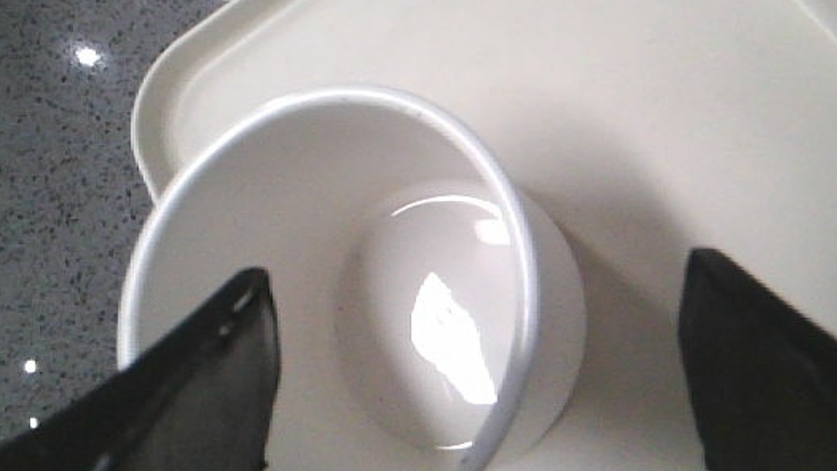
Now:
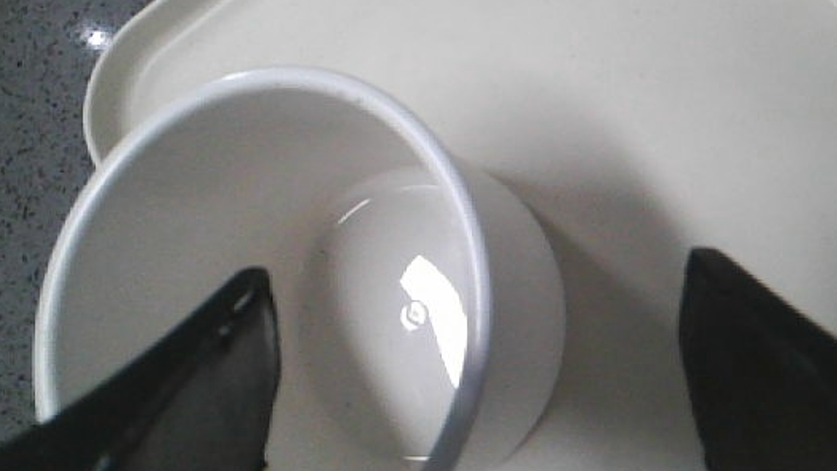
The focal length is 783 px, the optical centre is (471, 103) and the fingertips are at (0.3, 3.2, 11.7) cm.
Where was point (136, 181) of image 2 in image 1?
[207, 186]
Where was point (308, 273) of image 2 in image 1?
[344, 276]
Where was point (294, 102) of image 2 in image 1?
[354, 117]
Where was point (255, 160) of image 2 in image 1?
[309, 170]
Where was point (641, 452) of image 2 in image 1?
[655, 446]
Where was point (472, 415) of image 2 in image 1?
[514, 409]
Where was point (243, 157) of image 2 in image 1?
[299, 167]
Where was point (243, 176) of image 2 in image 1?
[296, 185]
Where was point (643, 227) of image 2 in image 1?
[657, 238]
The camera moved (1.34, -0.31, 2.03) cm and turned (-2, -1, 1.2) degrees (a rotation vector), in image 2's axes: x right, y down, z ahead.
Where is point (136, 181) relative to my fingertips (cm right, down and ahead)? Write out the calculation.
In image 1: (207, 186)
Lens distortion: small
Corrected for the turn = (207, 186) rotated by (2, 1, -1.2) degrees = (224, 163)
Shift in x = 224 - 136 = 88 px
Pixels from centre = 224 - 471 = -247 px
Depth = (focal length * move right - pixels from centre * move ahead) / shift = (783 * 1.34 - (-247) * 2.03) / 88 = (1049.22 - (-501.41)) / 88 = 1550.63 / 88 = 17.6 cm
Right of the camera = (x - centre x) * depth / focal length = (136 - 471) * 17.6 / 783 = -7.5 cm
Down from the camera = (y - centre y) * depth / focal length = (181 - 103) * 17.6 / 783 = 1.8 cm
Offset = (right, down, depth) - fingertips = (-7.5, 1.8, 17.6) - (0.3, 3.2, 11.7) = (-7.8, -1.4, 5.9) cm
Would the fingertips close on that exact spot? no
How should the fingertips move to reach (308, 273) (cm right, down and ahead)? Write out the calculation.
In image 1: (344, 276)
Lens distortion: small
Corrected for the turn = (344, 276) rotated by (2, 1, -1.2) degrees = (362, 250)
Shift in x = 362 - 308 = 54 px
Pixels from centre = 362 - 471 = -109 px
Depth = (focal length * move right - pixels from centre * move ahead) / shift = (783 * 1.34 - (-109) * 2.03) / 54 = (1049.22 - (-221.27)) / 54 = 1270.49 / 54 = 23.5 cm
Right of the camera = (x - centre x) * depth / focal length = (308 - 471) * 23.5 / 783 = -4.9 cm
Down from the camera = (y - centre y) * depth / focal length = (273 - 103) * 23.5 / 783 = 5.1 cm
Offset = (right, down, depth) - fingertips = (-4.9, 5.1, 23.5) - (0.3, 3.2, 11.7) = (-5.2, 1.9, 11.8) cm
Would the fingertips close on that exact spot? no
